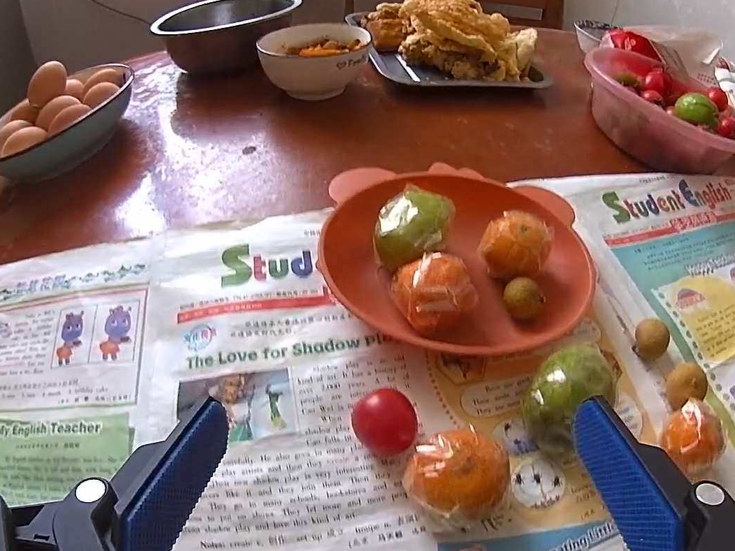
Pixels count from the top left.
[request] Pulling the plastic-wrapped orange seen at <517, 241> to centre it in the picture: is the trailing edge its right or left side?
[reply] right
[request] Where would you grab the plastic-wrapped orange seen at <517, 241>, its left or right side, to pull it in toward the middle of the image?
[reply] left
